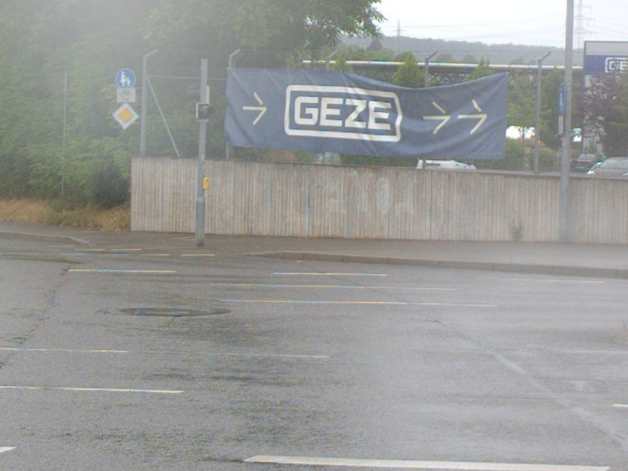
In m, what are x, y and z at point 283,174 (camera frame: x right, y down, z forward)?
(-0.58, -1.15, 44.51)

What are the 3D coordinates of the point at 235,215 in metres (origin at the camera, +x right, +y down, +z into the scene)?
(-1.53, -0.39, 45.51)

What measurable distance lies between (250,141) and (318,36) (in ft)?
19.8

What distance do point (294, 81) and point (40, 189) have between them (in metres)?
21.1

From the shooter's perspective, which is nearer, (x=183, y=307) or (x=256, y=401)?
(x=256, y=401)

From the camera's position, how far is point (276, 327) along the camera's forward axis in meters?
21.4

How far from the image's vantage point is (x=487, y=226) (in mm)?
41100

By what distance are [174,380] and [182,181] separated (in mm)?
30125

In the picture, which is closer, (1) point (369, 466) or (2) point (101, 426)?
(1) point (369, 466)

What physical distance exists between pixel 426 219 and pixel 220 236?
3718mm

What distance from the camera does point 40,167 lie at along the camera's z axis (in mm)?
62545

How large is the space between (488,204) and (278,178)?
5.21 metres

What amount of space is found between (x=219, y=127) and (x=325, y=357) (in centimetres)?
3079

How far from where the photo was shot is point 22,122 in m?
65.6

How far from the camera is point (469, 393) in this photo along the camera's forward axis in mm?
15439

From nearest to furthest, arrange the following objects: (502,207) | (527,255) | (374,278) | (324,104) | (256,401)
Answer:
(256,401), (374,278), (527,255), (502,207), (324,104)

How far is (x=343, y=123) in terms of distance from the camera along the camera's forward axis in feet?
143

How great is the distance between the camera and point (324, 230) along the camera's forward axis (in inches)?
1725

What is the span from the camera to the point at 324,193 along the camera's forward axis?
43.8 m

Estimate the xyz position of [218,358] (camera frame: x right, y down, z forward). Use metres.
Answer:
(-0.73, 0.93, 18.12)

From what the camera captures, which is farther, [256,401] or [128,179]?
[128,179]

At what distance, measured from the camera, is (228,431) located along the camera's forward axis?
519 inches

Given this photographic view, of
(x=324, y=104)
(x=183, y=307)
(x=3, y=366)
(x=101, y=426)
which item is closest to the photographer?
(x=101, y=426)
